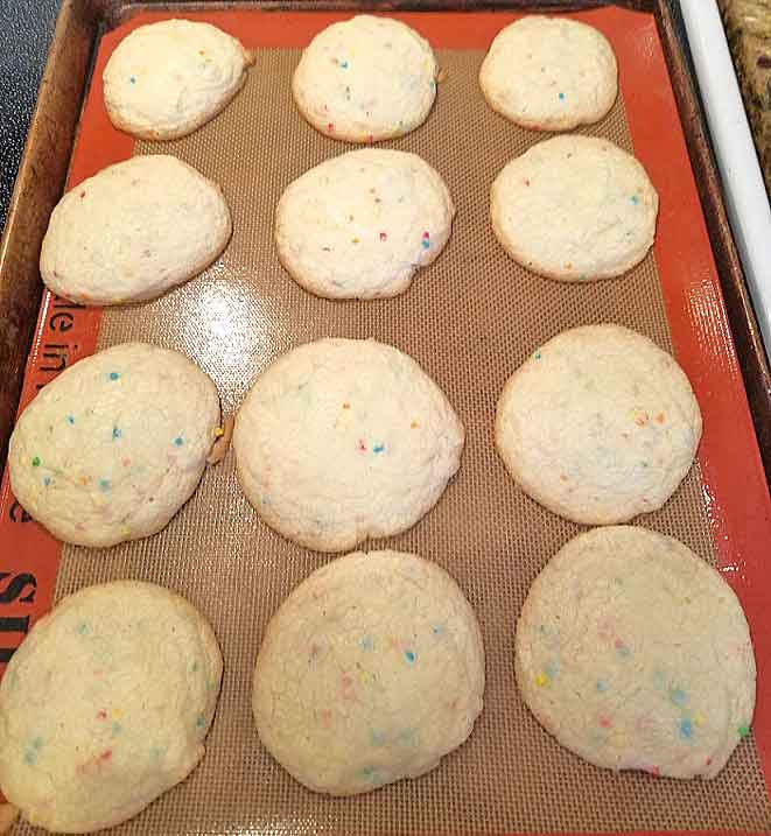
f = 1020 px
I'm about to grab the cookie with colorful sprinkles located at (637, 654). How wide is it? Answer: around 0.080 metres
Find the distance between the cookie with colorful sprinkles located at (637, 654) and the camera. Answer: around 0.300 metres
